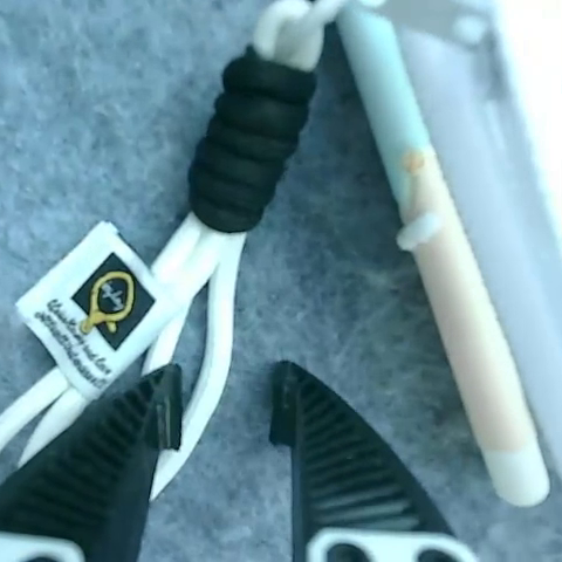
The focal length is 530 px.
<question>What gripper opening do I need for the white tag at (x=100, y=309)?</question>
<answer>approximately 3.0 cm</answer>
